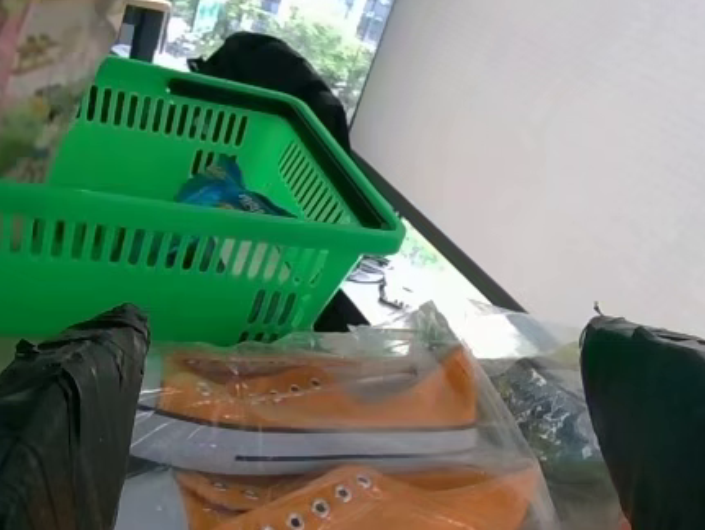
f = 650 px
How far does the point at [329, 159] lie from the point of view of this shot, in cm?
56.4 cm
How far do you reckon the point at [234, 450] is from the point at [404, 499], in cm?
9.5 cm
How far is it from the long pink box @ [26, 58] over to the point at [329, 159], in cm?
26.3 cm
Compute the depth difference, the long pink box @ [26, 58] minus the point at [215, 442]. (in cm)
5.0 cm
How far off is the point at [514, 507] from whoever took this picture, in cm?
37.7 cm
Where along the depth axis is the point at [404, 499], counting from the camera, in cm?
34.2 cm
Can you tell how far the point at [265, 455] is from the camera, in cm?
32.9 cm
